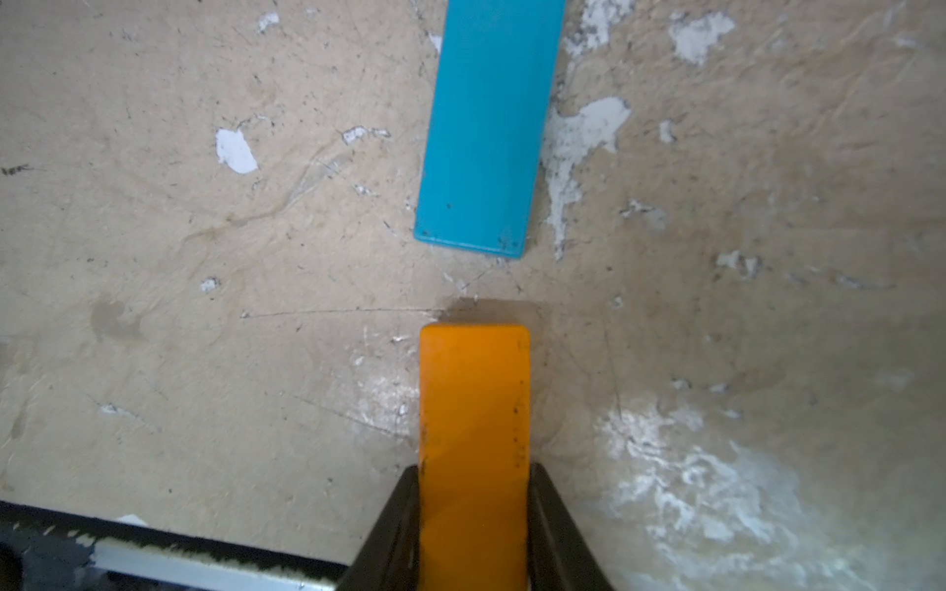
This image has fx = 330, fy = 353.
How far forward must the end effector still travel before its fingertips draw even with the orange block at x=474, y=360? 0.3 inches ahead.
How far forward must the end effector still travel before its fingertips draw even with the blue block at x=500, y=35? 1.5 inches ahead.
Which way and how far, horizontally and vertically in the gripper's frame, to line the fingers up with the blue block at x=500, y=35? It's 0.3 inches right and 4.1 inches up in the gripper's frame.
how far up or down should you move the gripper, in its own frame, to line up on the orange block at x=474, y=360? Move the gripper 1.4 inches up.
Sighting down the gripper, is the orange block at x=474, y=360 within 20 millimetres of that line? No.
